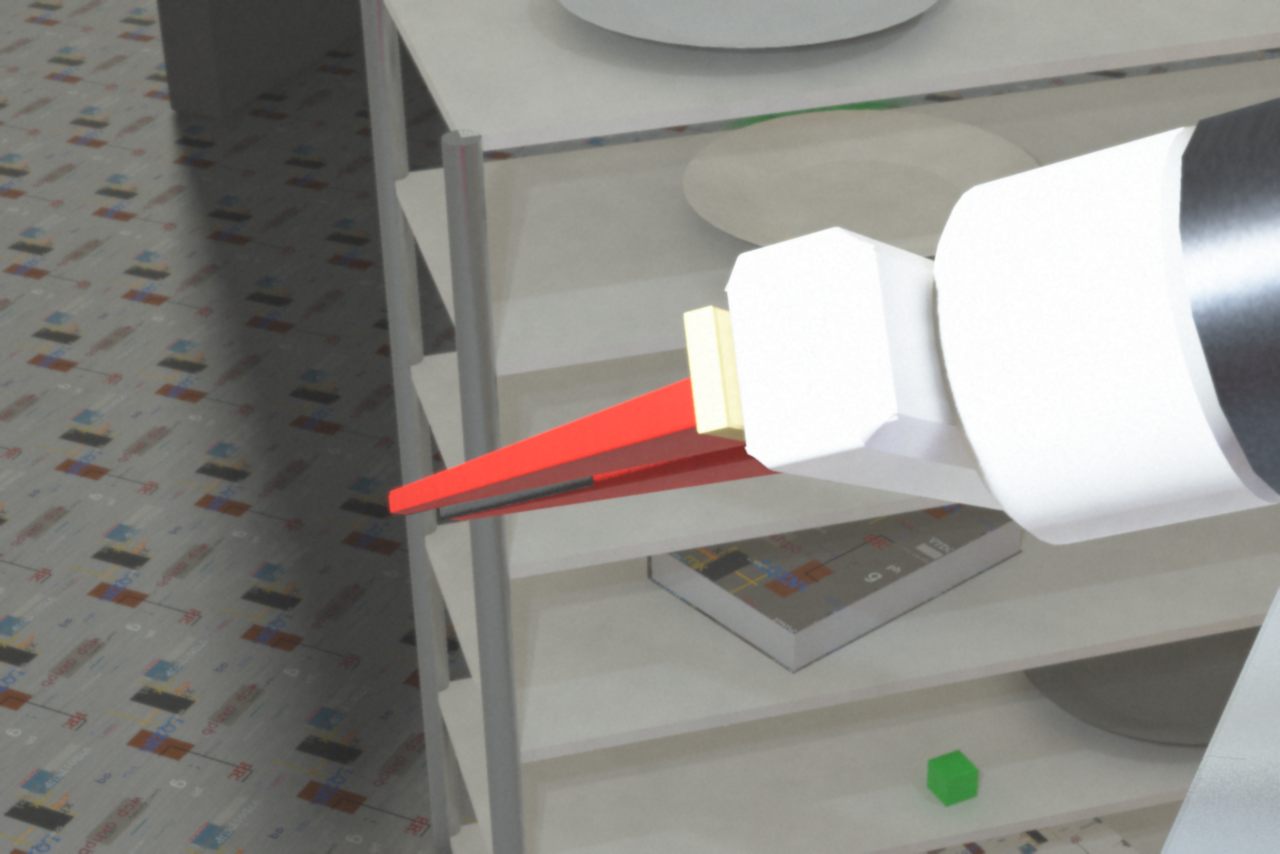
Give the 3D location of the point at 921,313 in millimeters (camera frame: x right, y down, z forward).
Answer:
(43, -17, 366)

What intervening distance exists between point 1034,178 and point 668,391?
6.8 cm

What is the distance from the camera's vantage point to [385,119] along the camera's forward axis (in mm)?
1495

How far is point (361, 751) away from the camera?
1.894 metres

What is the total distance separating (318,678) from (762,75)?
2.807 feet

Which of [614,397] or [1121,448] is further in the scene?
[614,397]

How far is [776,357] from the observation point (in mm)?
359

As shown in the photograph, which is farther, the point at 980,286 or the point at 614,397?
the point at 614,397

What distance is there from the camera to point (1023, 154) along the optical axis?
1.482m

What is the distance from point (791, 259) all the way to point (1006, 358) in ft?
0.117

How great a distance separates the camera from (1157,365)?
347 mm

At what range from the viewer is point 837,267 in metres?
0.355

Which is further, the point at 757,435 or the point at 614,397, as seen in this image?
the point at 614,397

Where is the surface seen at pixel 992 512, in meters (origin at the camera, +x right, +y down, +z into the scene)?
(0.236, 0.057, 1.601)

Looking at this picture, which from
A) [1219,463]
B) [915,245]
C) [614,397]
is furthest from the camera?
[614,397]

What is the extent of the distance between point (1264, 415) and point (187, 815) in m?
1.578

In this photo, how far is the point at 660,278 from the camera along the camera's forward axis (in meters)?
1.389

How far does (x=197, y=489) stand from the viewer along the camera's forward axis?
7.362 ft

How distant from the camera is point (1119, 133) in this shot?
5.097 ft

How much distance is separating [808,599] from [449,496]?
1097 mm

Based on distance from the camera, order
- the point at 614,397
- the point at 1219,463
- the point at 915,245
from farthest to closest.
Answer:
the point at 614,397 > the point at 915,245 > the point at 1219,463

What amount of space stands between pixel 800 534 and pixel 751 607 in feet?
0.285

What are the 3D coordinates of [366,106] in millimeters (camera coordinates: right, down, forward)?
(-348, -408, 3041)
